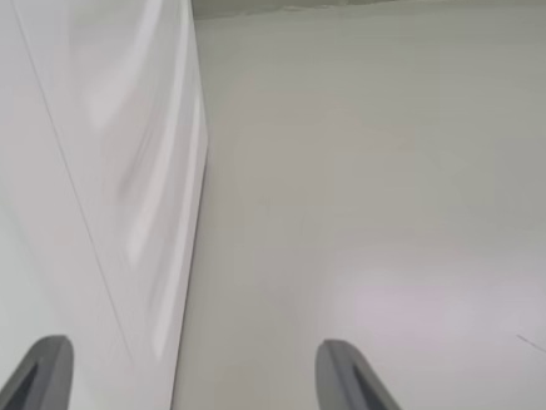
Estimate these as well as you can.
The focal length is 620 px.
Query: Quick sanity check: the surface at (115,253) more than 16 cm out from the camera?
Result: yes
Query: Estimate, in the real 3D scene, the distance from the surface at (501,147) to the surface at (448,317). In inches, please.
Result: around 9.3 in
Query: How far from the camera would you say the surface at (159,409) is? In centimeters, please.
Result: around 40.0 cm
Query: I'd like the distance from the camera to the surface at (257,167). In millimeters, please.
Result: around 666 mm
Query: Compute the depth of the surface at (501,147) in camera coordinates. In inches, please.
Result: around 26.3 in
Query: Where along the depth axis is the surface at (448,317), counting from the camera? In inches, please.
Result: around 19.9 in
